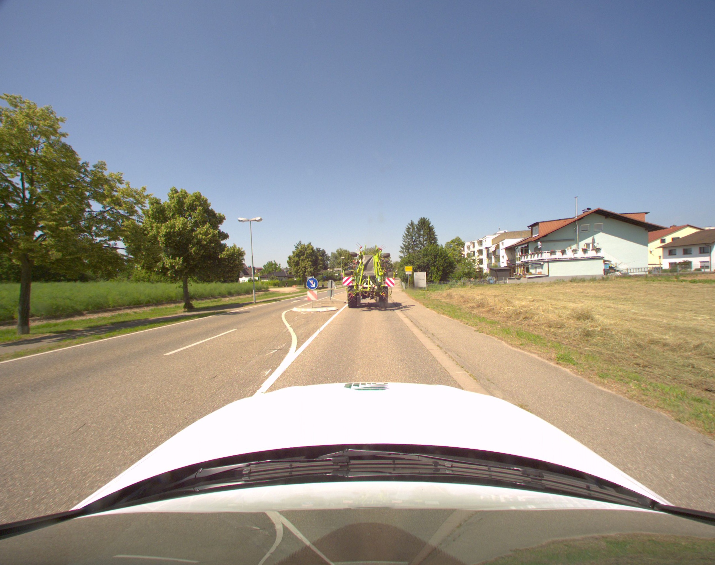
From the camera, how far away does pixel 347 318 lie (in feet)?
36.5

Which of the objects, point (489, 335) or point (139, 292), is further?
point (139, 292)

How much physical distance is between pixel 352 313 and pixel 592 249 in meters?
34.6

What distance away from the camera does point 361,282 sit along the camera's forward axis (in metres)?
15.2

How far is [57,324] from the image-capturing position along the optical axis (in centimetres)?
1454

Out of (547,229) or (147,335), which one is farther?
(547,229)

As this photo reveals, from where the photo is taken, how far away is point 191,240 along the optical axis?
18622mm

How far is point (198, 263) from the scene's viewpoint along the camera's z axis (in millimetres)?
18898

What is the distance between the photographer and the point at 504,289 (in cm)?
2814

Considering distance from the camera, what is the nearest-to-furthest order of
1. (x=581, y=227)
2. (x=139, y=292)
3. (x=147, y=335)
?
(x=147, y=335)
(x=139, y=292)
(x=581, y=227)

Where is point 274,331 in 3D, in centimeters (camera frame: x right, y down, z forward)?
(-276, 156, 840)

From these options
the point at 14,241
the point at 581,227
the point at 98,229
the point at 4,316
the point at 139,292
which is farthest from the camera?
the point at 581,227

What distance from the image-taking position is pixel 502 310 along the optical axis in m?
11.8

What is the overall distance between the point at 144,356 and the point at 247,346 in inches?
80.3

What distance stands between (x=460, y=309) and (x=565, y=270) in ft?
95.2

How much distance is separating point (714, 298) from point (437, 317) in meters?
19.0

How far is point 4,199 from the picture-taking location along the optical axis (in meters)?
9.02

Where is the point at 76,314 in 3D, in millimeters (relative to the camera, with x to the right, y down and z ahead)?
(-18656, 2183, 17436)

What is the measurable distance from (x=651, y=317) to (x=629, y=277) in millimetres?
28392

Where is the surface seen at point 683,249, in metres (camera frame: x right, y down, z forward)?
(65.57, -6.39, 54.63)

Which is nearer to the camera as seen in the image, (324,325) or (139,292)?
(324,325)

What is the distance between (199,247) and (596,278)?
40.0m

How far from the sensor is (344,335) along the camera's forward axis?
7.76 meters
